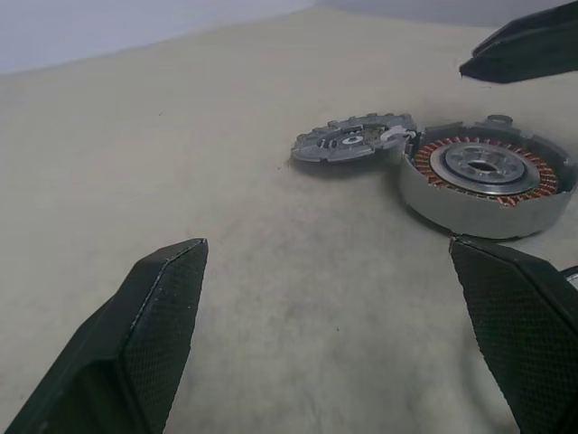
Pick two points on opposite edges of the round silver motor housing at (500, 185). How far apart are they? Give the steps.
Real span ≈ 7.4 cm
Edges: (417, 141), (559, 216)
Apparent span = √((559 − 417)² + (216 − 141)²) = 161 px
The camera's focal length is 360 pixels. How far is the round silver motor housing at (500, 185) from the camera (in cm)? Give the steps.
Depth = focal length × real span / apparent span = 360 × 7.4 / 161 = 16.5 cm
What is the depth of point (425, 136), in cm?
19.1
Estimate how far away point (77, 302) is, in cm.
14.3
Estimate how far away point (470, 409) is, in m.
0.103
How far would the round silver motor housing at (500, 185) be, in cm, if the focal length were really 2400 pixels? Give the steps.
Depth = focal length × real span / apparent span = 2400 × 7.4 / 161 = 110.3 cm
